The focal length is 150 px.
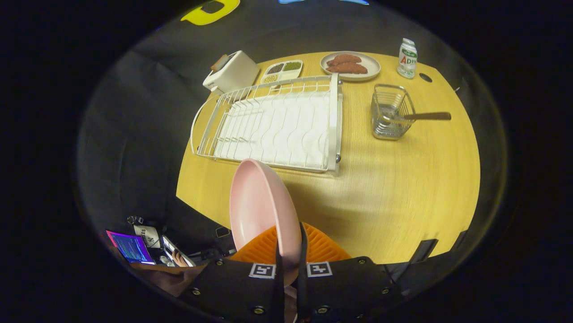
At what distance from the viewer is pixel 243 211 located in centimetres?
24.5

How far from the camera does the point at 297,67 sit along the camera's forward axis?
1.384ft

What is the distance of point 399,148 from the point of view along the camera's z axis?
0.851 ft

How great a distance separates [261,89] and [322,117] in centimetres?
29.0

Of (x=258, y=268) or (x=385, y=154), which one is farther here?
(x=385, y=154)

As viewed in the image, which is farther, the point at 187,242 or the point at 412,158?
the point at 187,242

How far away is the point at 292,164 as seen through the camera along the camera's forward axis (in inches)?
13.54

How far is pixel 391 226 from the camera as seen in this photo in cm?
22.9

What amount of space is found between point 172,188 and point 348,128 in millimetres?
1062

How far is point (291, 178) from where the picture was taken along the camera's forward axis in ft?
1.158

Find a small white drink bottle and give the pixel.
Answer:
[407,58]

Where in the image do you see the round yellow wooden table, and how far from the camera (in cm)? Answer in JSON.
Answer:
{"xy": [403, 193], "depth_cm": 23.6}

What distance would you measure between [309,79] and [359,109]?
15.6 centimetres

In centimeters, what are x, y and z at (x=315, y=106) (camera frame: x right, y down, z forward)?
(6.6, -18.9, 36.0)

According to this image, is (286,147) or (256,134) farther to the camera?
(256,134)

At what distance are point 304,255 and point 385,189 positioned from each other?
25.5cm

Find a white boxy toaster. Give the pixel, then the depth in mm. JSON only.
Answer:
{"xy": [231, 72], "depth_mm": 365}

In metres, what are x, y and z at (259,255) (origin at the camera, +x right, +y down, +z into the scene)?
(-0.022, 0.070, 0.083)

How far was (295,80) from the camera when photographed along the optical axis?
330mm

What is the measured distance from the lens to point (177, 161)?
0.761m
